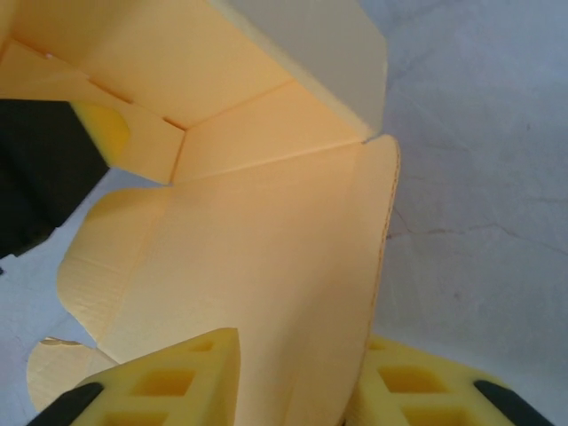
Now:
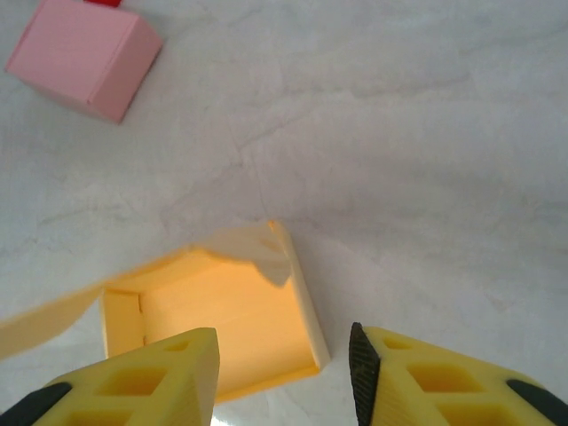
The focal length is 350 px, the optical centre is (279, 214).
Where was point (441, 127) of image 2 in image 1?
out of view
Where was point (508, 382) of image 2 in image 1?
on the gripper
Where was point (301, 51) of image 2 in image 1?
out of view
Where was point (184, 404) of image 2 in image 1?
on the gripper
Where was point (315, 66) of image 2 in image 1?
out of view
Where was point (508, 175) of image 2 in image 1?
out of view
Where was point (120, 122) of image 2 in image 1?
hidden
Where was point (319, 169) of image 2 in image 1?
[495, 128]
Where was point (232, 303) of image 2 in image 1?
hidden
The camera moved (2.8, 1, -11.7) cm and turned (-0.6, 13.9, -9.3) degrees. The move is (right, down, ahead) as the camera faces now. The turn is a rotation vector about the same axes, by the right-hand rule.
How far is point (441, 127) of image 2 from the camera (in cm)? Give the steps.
In image 1: out of view, so can't triangulate
Estimated depth ≈ 27.2 cm
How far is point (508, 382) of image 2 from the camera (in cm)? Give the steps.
In image 1: it moves with the camera, so can't triangulate
Estimated depth ≈ 6.2 cm
